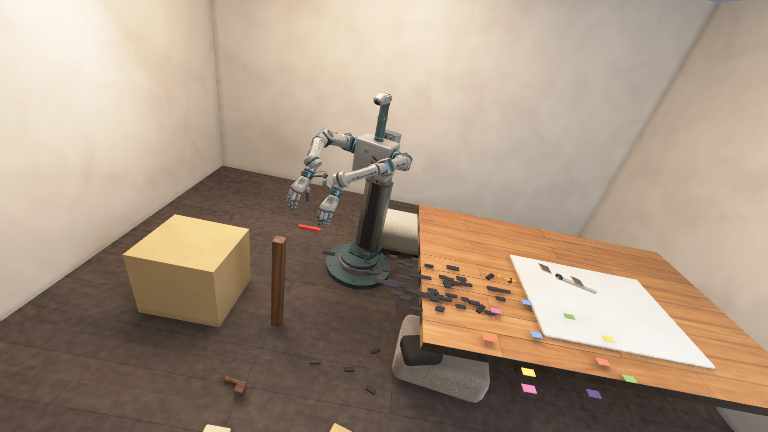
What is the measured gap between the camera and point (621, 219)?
3.330m

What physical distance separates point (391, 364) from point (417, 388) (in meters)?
0.205

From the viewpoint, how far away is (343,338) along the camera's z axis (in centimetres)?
209.7

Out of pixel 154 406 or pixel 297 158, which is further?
pixel 297 158

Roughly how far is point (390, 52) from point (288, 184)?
1.802 m

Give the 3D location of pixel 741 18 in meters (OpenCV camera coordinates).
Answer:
(2.784, -1.538, 2.517)

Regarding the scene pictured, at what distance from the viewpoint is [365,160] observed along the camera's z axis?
7.020 feet

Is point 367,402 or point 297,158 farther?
point 297,158

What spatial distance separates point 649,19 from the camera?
111.57 inches

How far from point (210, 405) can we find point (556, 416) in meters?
1.923

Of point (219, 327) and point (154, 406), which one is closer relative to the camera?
point (154, 406)

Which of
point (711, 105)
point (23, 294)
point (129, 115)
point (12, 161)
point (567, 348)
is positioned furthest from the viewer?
point (711, 105)

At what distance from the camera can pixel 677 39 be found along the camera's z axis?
9.481 feet

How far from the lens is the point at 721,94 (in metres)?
2.554

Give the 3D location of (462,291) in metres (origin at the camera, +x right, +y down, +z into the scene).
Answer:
(0.390, 0.375, 1.606)

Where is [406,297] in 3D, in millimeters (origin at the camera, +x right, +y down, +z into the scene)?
(103, 373, 1480)

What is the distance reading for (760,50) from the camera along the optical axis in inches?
91.91

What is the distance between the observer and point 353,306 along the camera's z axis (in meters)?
2.346

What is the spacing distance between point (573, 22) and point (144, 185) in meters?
3.955

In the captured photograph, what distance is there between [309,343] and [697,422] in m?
2.506

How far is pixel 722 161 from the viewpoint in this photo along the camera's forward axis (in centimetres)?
244.4

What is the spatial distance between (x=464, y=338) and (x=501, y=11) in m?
2.888

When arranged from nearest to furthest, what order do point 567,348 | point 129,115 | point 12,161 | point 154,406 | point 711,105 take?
point 567,348 → point 154,406 → point 12,161 → point 129,115 → point 711,105
